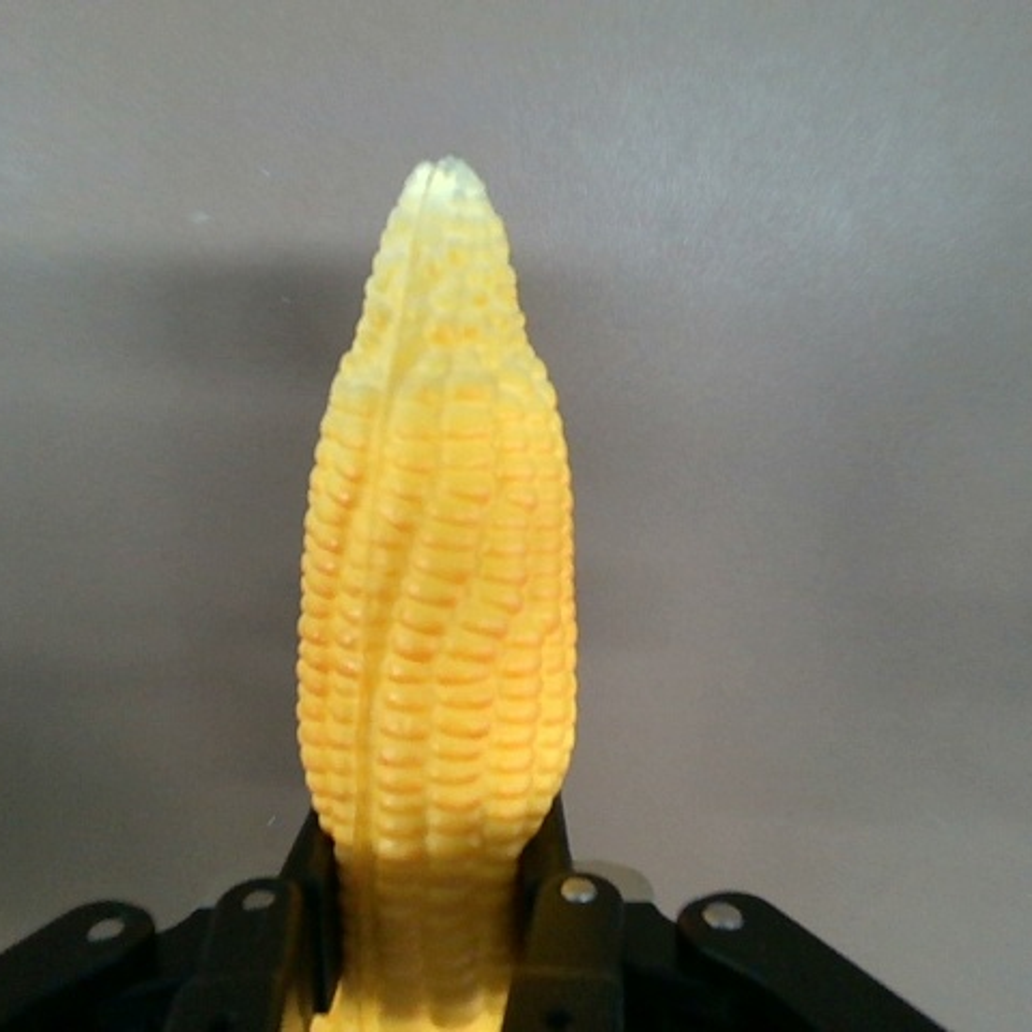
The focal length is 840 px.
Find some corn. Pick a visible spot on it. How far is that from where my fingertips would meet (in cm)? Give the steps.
Where the fingertips would meet: at (440, 822), depth ≈ 16.4 cm
Corn: at (439, 596), depth ≈ 11.2 cm
Ahead = object depth - fingertip depth = 11.2 - 16.4 = -5.2 cm
Right of the fingertips ≈ 0.3 cm
Down from the fingertips ≈ -4.9 cm
Distance = √(ahead² + right² + down²) = √((-5.2)² + 0.3² + (-4.9)²) = 7.2 cm
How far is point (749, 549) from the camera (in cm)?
26.5
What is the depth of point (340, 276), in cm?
24.5
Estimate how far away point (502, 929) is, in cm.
12.4
